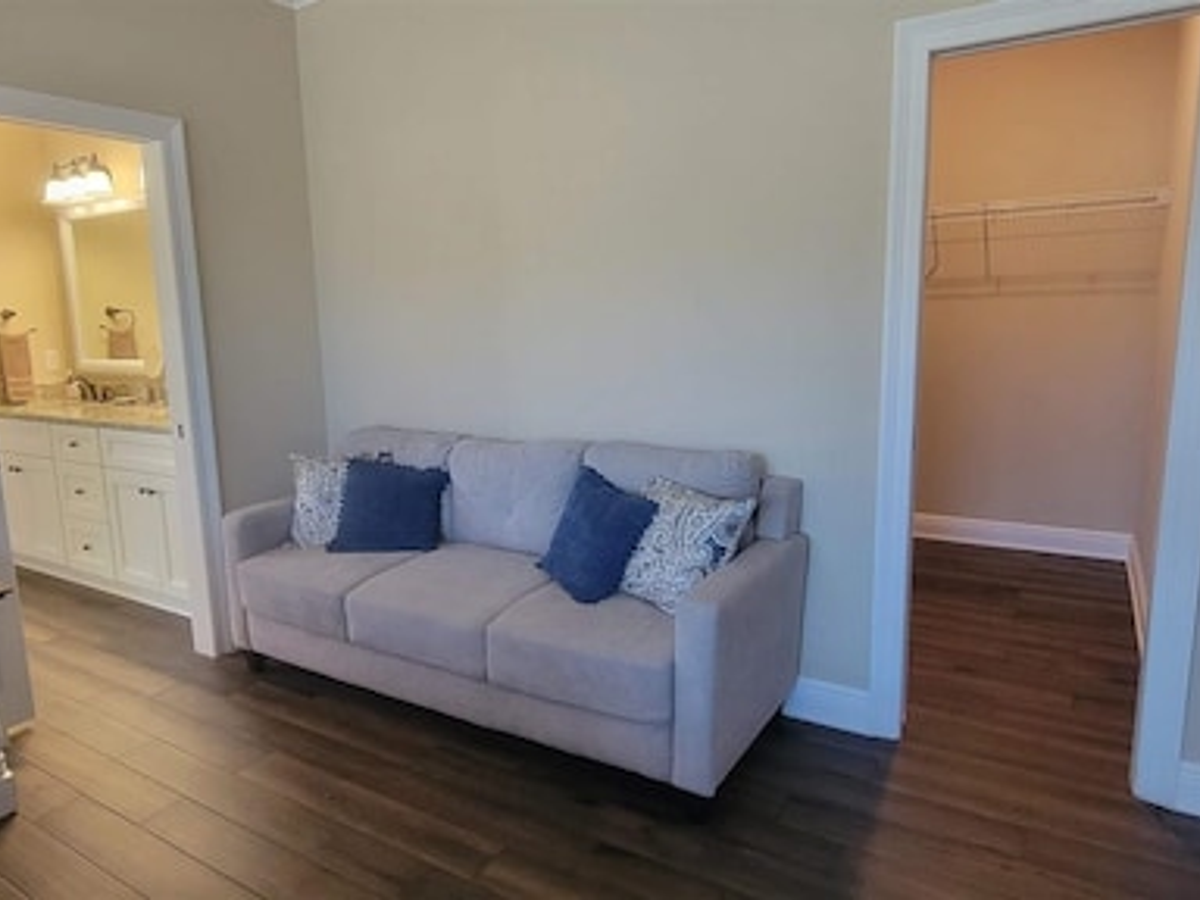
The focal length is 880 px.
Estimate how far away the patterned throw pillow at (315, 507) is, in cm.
316.8
